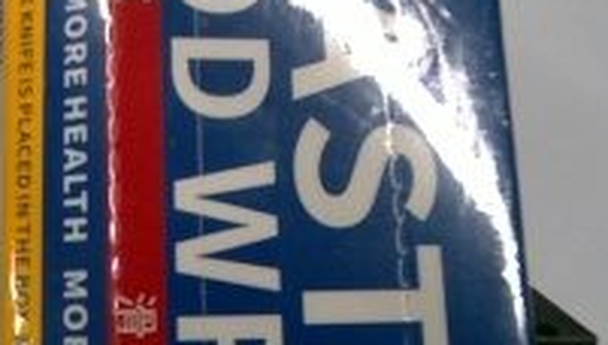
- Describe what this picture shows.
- A close-up of shiny blue packaging with large white letters, a red stripe and a yellow strip, turned sideways and catching a bright glare.
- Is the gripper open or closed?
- Can't tell from this photo
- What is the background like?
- Plain and light grey
- Tell me the distance from the viewpoint to the box @ (x=319, y=240). Round it. Tell me briefly.
- About 6 cm.
